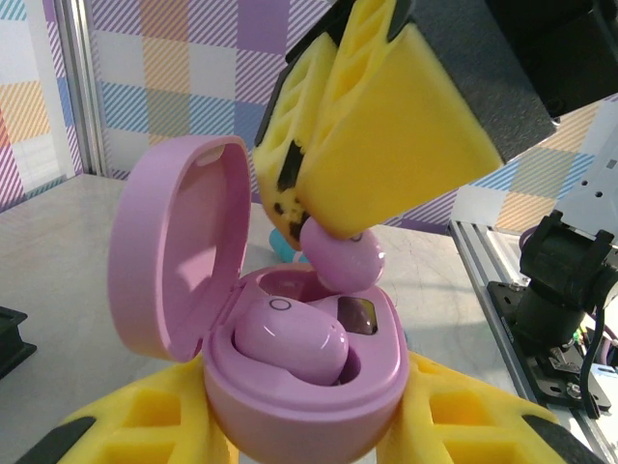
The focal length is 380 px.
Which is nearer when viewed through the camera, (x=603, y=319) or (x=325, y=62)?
(x=325, y=62)

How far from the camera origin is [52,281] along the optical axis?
0.442 m

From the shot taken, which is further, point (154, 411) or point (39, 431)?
point (39, 431)

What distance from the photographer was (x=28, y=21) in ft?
1.966

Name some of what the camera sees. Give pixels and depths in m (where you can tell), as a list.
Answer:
- pink charging case (299, 396): 0.056 m
- lid (169, 251)

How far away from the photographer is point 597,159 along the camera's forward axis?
1.205 ft

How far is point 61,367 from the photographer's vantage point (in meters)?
0.341

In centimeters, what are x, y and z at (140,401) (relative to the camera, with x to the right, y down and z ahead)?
(-2.8, 2.9, 6.5)

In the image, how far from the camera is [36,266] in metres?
0.463

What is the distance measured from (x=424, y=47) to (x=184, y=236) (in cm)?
6.0

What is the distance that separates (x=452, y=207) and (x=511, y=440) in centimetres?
72.3

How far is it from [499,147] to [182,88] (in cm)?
73.3

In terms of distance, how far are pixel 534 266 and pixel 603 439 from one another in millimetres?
165

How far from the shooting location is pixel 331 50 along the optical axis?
0.349 ft

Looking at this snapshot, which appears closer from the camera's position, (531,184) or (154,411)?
(154,411)

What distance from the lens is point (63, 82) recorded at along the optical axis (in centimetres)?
68.8

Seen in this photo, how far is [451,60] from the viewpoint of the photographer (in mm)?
68

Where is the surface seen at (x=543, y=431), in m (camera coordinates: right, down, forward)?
(0.036, 0.030, 0.057)
